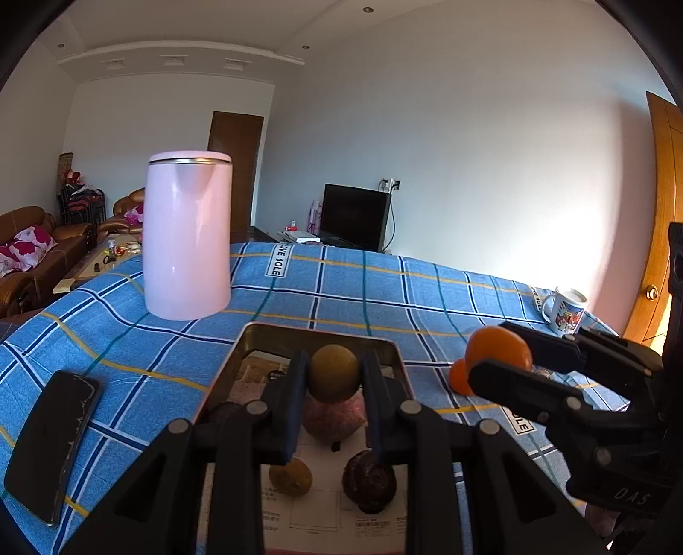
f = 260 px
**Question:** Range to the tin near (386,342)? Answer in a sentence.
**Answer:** The scene depth at the tin near (386,342) is 251mm.

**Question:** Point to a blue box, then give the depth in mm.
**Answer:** I can't find the blue box in this picture.

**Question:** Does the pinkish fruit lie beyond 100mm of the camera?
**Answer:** Yes

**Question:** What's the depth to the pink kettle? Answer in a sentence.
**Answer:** The pink kettle sits 277mm from the camera.

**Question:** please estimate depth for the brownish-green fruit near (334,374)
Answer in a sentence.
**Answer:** Seen from the camera, the brownish-green fruit near (334,374) lies at a depth of 107mm.

